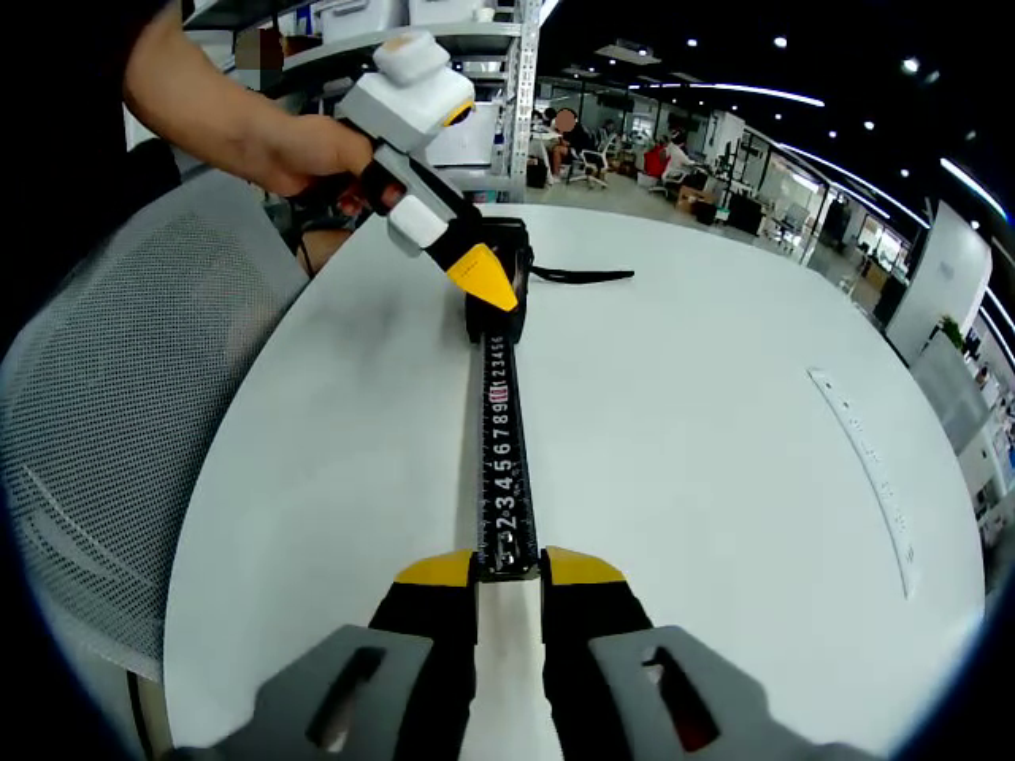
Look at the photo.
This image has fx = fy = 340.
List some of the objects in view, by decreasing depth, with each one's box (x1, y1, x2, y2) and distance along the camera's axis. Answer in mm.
office chair: [650, 166, 695, 200], 3838 mm
office chair: [566, 135, 617, 189], 3624 mm
cardboard box: [676, 187, 715, 214], 3486 mm
white storage bin: [425, 103, 500, 166], 928 mm

